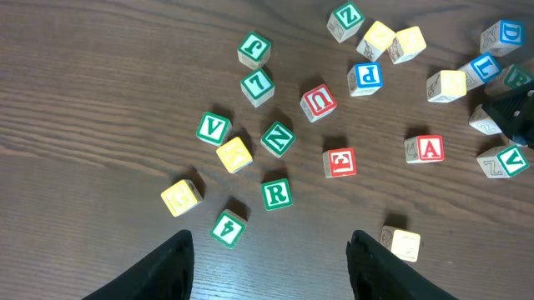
From the fingertips, how far forward (along the gripper axis) is the yellow-edged block at (232, 152)? 19.8 cm
Measure the sideways offset of the yellow-edged block at (232, 152) from the jaws. 4.0 cm to the left
